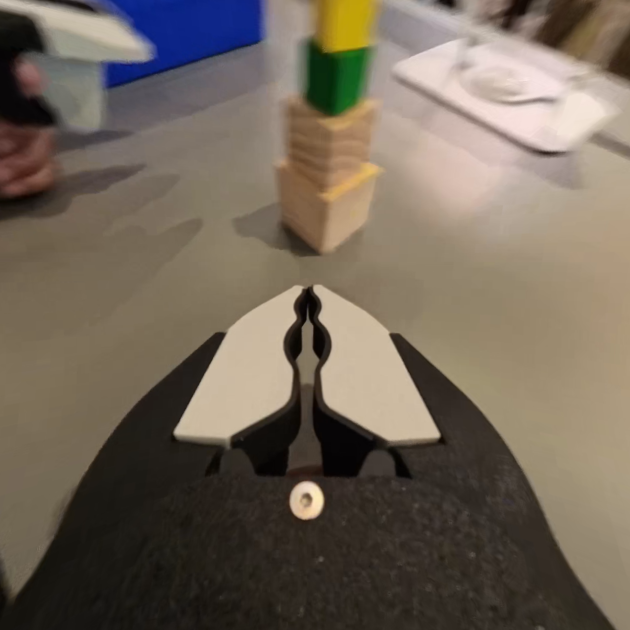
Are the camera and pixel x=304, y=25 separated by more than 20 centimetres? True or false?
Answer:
true
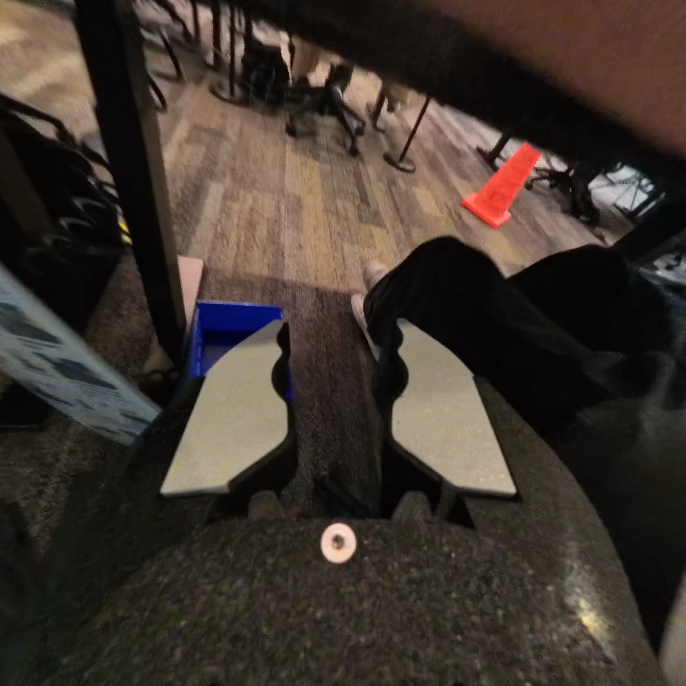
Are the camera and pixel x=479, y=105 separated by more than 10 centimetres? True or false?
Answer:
true
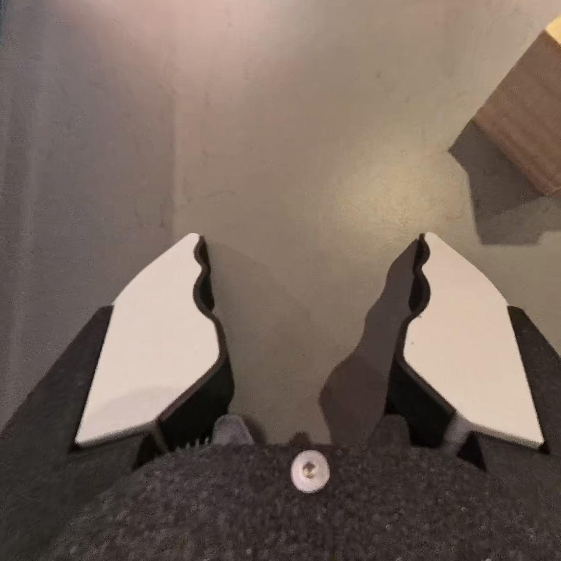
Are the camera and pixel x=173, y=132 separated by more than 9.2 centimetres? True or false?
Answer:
true
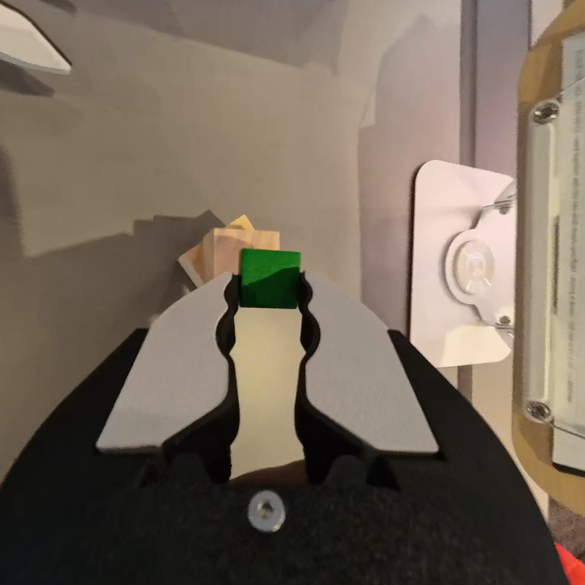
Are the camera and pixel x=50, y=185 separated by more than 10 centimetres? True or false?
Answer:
true
